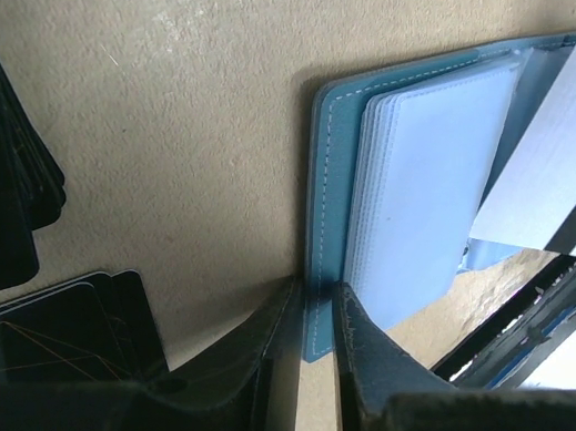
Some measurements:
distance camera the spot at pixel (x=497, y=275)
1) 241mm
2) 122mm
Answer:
1) 241mm
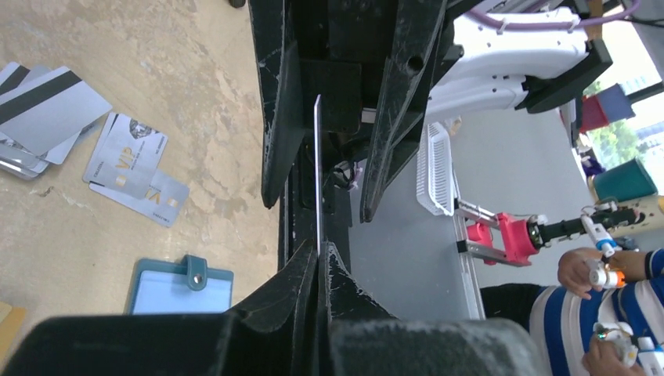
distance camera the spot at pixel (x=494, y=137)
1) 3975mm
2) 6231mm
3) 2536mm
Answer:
3) 2536mm
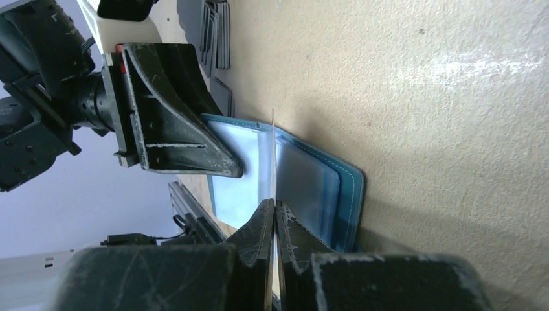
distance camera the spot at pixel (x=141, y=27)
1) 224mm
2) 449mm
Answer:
1) 224mm
